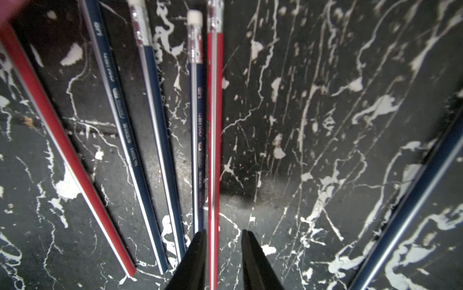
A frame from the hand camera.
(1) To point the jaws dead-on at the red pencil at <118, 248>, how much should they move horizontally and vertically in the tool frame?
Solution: Left: 8.4 centimeters, down: 3.4 centimeters
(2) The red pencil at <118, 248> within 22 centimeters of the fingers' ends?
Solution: Yes
